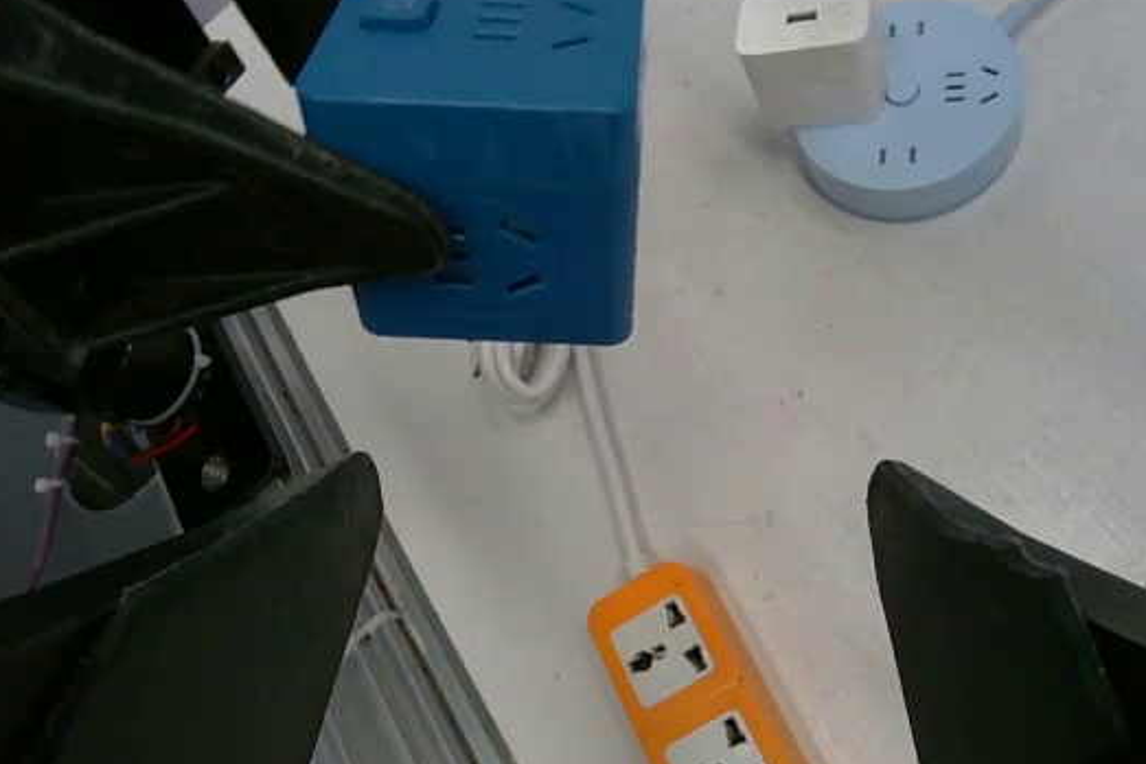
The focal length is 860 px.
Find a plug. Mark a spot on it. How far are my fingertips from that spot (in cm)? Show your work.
Where the fingertips would meet: pixel (621, 478), depth ≈ 14.9 cm
Plug: pixel (805, 40), depth ≈ 34.1 cm
Forward = object depth - fingertip depth = 34.1 - 14.9 = 19.2 cm
Right of the fingertips ≈ 6.5 cm
Down from the fingertips ≈ -15.3 cm
Distance = √(forward² + right² + down²) = √(19.2² + 6.5² + (-15.3)²) = 25.4 cm
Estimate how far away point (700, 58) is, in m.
0.464
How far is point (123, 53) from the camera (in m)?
0.138
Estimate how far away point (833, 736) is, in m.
0.337
